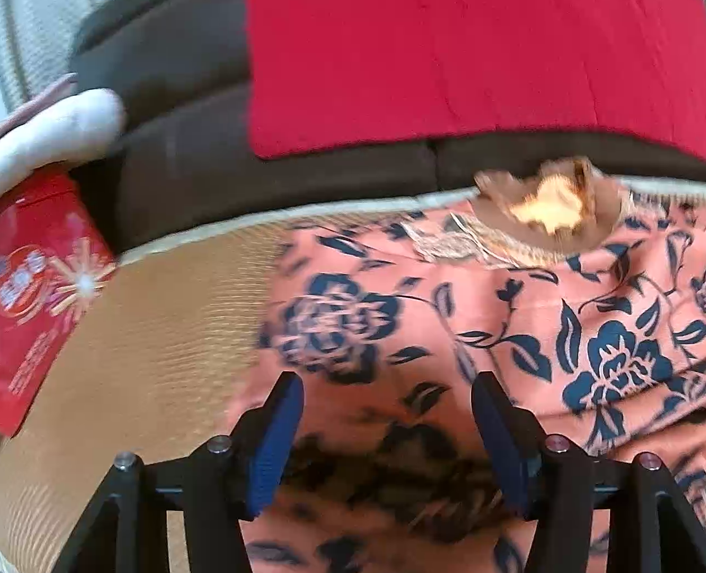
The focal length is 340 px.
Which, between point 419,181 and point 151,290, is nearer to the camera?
point 151,290

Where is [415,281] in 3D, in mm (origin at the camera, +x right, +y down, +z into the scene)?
(41, -3, 224)

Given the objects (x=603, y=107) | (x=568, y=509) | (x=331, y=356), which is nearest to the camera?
(x=568, y=509)

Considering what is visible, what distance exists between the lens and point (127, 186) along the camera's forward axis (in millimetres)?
403

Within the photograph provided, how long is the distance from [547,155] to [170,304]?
459 millimetres

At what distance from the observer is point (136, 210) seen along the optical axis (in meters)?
0.415

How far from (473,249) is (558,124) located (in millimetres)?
250

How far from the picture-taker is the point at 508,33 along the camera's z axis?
1.006ft

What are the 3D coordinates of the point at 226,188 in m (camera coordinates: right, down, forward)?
(-0.163, -0.124, 0.400)

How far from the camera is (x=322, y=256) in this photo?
25.6cm

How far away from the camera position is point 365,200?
40.2 centimetres

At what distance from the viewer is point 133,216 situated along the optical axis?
16.50 inches

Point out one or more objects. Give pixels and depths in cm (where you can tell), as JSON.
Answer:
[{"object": "red printed bag", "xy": [22, 297]}, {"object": "floral garment", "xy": [578, 330]}, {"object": "dark sofa", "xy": [177, 76], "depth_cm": 39.5}, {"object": "red blanket", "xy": [469, 39], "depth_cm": 31.9}]

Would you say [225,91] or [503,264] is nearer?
[503,264]

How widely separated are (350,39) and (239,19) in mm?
177

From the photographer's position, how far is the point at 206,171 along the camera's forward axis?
391 millimetres

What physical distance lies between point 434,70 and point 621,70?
278mm

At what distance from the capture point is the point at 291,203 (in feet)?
1.335
